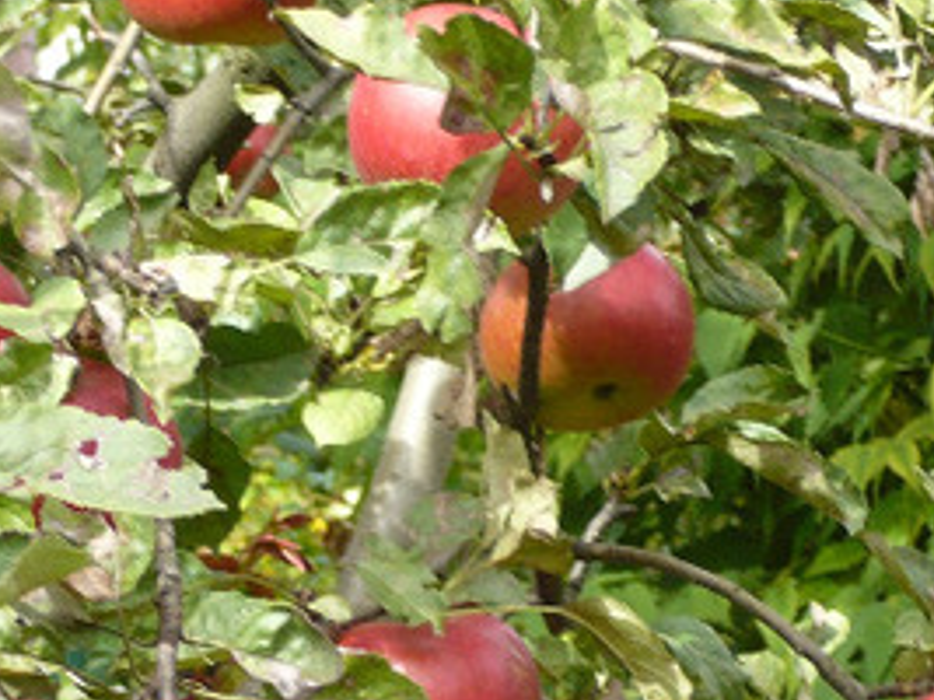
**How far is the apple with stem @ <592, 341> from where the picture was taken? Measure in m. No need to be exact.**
1.3 m

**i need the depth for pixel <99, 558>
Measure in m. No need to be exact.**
1.1 m

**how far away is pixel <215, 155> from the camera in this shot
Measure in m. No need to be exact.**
1.8 m

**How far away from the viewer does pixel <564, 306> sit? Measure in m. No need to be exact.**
1.3 m

